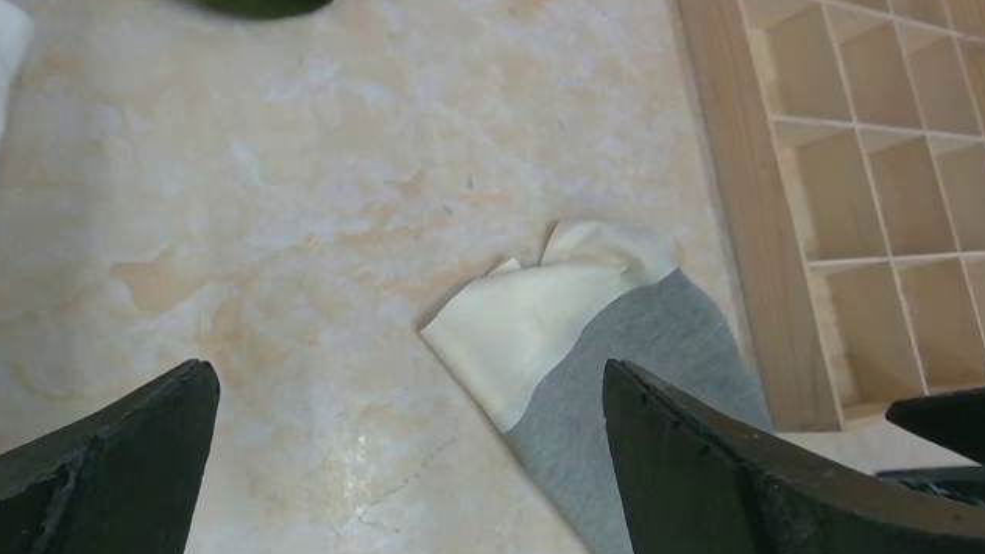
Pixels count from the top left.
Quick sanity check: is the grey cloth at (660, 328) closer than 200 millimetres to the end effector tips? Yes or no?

no

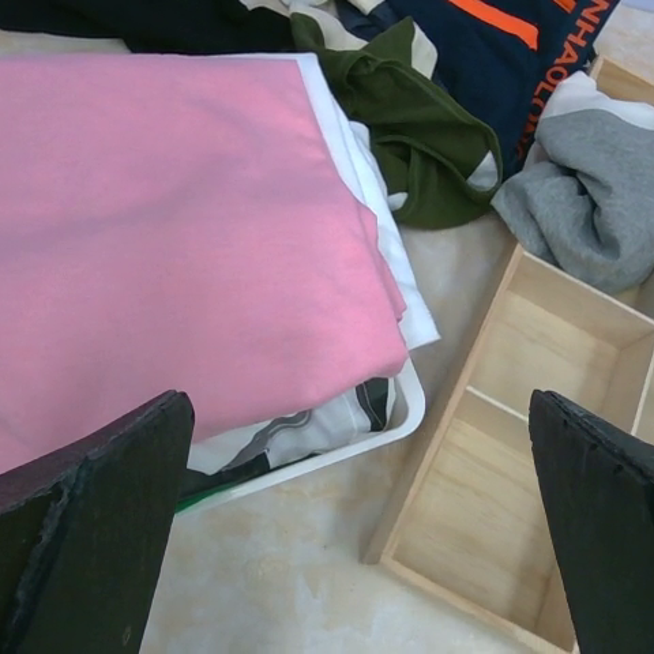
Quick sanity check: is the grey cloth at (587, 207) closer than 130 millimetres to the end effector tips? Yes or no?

no

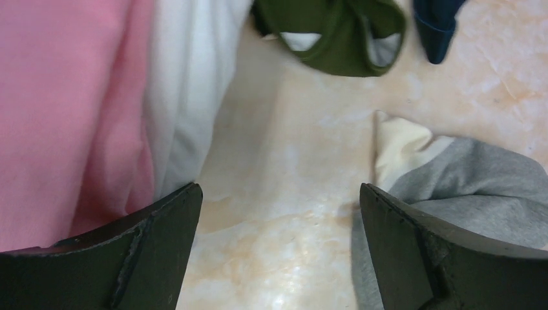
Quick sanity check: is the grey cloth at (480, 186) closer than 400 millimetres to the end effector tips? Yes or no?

yes

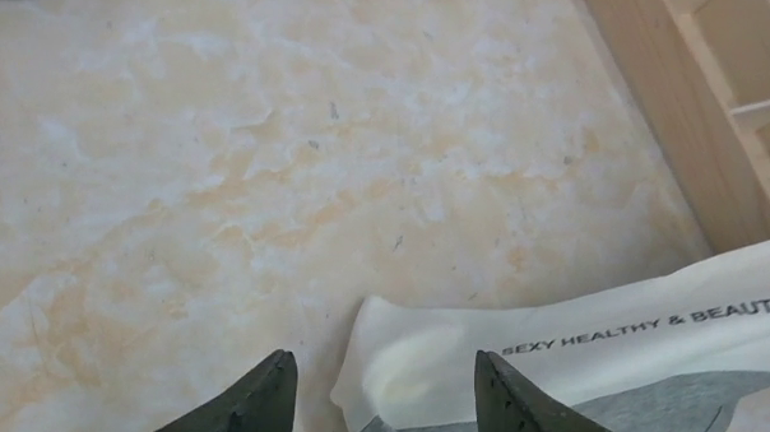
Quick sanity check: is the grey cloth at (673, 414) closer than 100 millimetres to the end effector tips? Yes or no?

no

